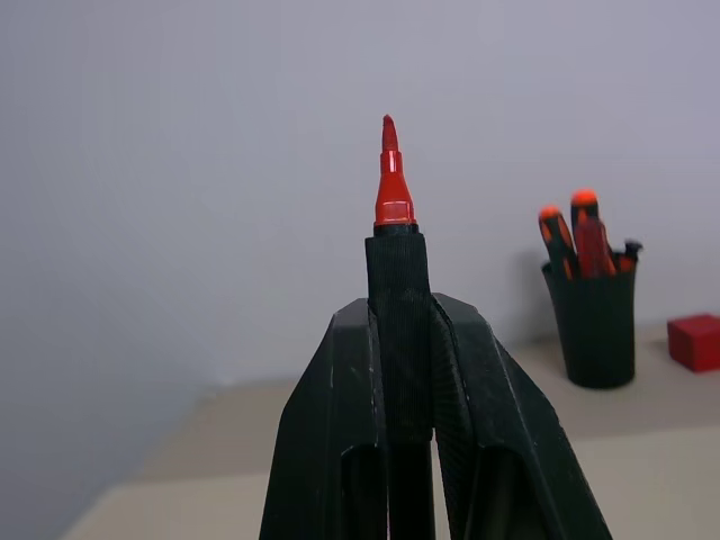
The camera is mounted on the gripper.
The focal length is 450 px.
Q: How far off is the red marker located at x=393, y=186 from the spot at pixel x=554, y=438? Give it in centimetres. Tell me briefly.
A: About 6.2 cm, straight-line.
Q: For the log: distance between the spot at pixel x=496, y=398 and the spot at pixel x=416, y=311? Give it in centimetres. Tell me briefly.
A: approx 3.1 cm
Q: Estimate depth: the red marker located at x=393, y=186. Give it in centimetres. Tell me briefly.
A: It's 10.2 cm away.
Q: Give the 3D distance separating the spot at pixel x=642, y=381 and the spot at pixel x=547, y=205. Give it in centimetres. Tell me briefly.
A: Close to 21.3 cm.
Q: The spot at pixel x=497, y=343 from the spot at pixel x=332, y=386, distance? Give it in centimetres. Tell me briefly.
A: approx 2.9 cm
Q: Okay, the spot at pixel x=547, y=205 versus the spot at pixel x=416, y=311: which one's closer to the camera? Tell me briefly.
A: That would be the spot at pixel x=416, y=311.
